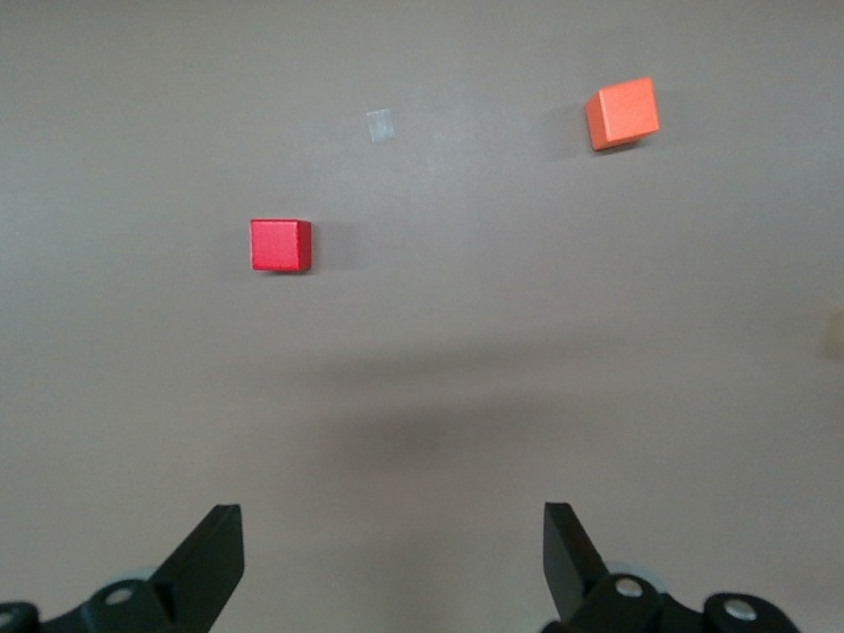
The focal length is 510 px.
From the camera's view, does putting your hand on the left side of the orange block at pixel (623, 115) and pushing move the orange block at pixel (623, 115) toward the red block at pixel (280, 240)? No.
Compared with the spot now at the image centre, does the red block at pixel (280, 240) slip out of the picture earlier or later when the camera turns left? Later.
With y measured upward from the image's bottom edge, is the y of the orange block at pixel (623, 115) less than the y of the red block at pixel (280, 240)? No.
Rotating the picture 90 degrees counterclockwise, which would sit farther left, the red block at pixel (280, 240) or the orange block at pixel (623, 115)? The orange block.
